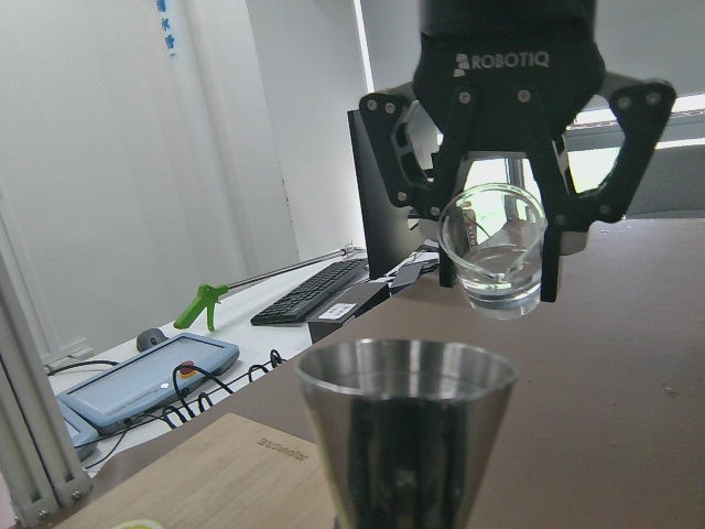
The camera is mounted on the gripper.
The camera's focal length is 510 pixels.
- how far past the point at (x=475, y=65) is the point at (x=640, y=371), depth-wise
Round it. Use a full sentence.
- The depth of the point at (x=640, y=371) exceeds that of the point at (x=475, y=65) by 14 inches.
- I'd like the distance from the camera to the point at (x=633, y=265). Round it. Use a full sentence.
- The point at (x=633, y=265) appears at a camera distance of 36 inches.
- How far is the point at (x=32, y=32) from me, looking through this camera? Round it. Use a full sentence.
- Measured from the camera, the point at (x=32, y=32) is 87 inches away.
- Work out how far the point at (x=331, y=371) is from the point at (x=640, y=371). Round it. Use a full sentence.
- The actual distance between the point at (x=331, y=371) and the point at (x=640, y=371) is close to 23 inches.
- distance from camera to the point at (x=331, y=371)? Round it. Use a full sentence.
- Seen from the camera, the point at (x=331, y=371) lies at a depth of 5 inches.
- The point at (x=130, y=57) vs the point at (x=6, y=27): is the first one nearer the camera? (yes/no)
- No
